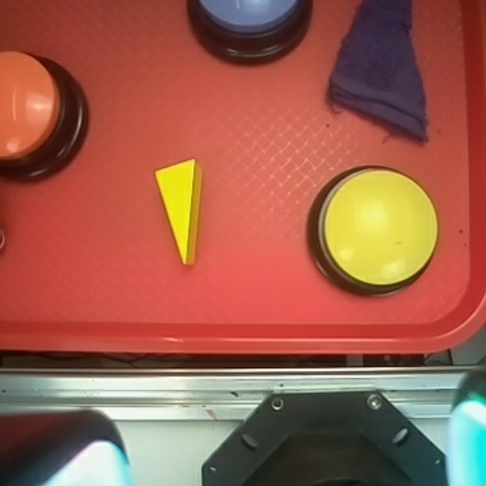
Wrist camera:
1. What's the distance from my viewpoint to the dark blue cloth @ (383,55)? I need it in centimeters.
28.9 cm
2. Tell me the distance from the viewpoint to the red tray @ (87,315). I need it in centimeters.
28.8 cm
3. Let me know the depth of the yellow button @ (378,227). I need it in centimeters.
26.2 cm
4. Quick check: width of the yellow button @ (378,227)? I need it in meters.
0.071 m
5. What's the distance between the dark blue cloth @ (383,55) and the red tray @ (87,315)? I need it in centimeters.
26.3 cm
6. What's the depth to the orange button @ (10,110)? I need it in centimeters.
26.2 cm
